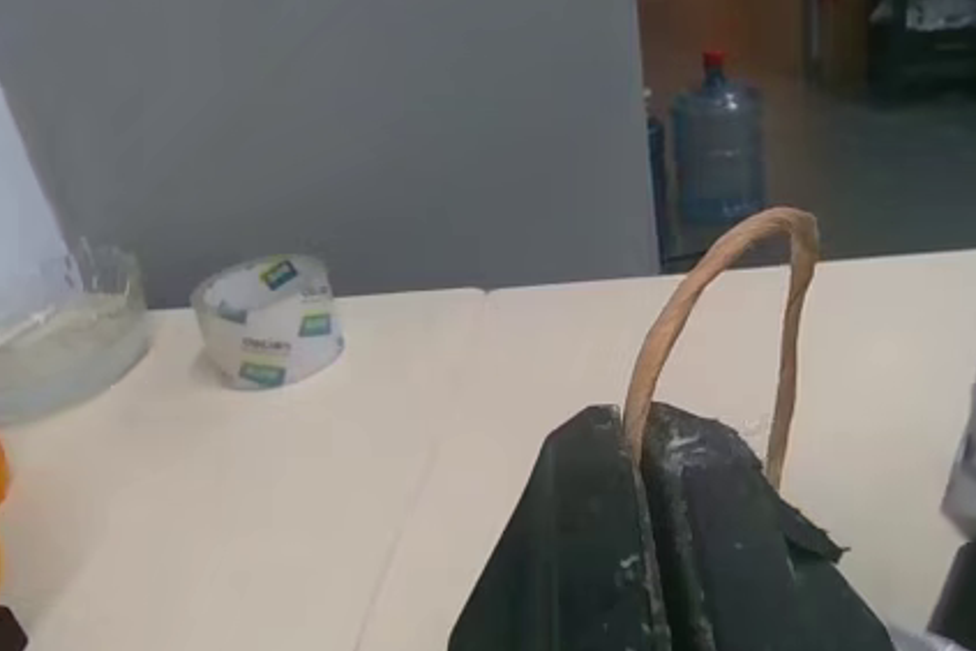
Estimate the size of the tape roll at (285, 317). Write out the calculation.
Actual size ≈ 8.4 cm
Endpoints: (206, 341), (332, 303)
Apparent size = √((332 − 206)² + (341 − 303)²) = 132 px
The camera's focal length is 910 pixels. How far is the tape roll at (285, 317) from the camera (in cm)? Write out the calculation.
Distance from the camera = focal length × actual size / apparent size = 910 × 8.4 / 132 = 57.9 cm
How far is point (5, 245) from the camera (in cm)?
72.4
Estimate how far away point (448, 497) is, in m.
0.475
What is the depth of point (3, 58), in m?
0.710
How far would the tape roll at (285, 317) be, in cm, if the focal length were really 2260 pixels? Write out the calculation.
Distance from the camera = focal length × actual size / apparent size = 2260 × 8.4 / 132 = 143.8 cm
